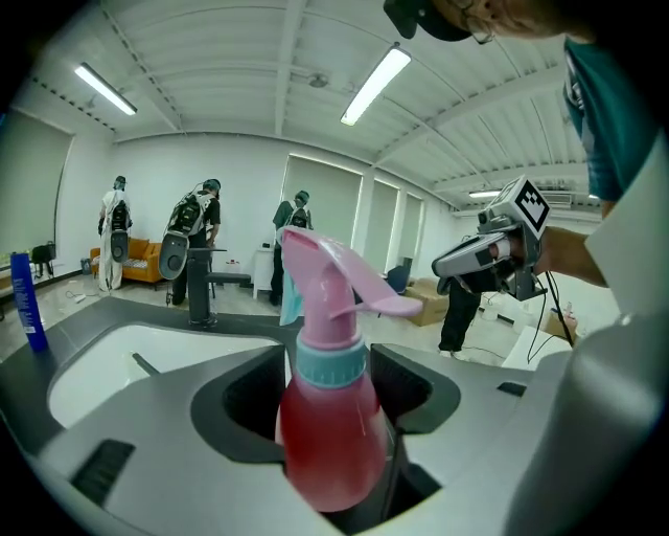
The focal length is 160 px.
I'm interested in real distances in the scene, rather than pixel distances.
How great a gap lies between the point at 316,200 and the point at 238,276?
2.99m

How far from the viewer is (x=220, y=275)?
0.36m

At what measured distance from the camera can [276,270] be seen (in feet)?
7.15

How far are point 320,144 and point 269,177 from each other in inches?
44.62

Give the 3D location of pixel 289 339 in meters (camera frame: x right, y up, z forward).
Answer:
(-0.116, -0.187, 0.381)

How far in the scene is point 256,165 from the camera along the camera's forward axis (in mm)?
2442

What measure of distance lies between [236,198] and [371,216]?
2.83 meters

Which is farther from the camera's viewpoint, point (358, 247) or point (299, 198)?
point (358, 247)

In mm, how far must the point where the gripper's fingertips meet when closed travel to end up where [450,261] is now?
187

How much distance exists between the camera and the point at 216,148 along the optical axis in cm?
208.4

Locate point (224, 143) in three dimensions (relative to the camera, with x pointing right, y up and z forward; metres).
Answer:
(-2.023, 2.292, 2.112)

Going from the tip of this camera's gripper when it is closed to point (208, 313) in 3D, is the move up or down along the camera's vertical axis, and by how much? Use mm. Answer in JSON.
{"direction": "down", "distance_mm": 69}

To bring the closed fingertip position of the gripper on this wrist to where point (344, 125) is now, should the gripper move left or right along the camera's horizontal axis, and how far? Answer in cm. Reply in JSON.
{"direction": "right", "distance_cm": 17.0}

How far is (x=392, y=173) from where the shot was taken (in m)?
3.14

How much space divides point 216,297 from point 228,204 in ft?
5.32

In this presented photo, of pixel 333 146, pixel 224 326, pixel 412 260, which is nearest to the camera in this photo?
pixel 224 326

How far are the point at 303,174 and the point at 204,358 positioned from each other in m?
3.31

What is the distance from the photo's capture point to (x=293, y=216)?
1.94m

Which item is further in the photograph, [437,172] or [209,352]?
[437,172]

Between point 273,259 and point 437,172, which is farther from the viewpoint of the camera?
point 437,172

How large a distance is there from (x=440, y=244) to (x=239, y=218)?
207.61 inches

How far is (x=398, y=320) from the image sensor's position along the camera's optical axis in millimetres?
2462

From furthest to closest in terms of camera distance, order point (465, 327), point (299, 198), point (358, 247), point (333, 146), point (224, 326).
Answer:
1. point (358, 247)
2. point (333, 146)
3. point (299, 198)
4. point (465, 327)
5. point (224, 326)

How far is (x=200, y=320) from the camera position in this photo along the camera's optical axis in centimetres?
33.3

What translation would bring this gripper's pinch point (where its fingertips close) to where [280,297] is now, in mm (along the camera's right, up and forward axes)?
(-805, -396, 2167)

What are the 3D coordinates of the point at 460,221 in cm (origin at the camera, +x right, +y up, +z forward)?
(410.7, 151.0, 420.8)

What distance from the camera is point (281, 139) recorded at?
247.1 cm
